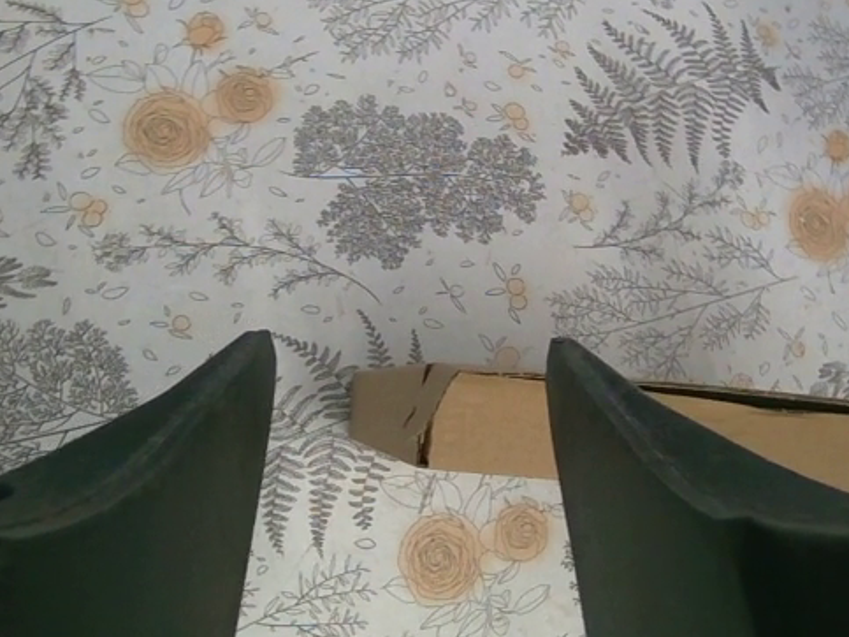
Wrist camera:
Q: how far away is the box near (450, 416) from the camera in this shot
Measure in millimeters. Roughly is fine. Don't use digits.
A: two hundred twenty-five millimetres
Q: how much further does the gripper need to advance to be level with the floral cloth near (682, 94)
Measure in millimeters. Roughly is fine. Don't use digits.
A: two hundred seventy-four millimetres
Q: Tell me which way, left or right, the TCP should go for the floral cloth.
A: right
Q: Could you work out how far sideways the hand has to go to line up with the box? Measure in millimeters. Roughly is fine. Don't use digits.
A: right: ten millimetres
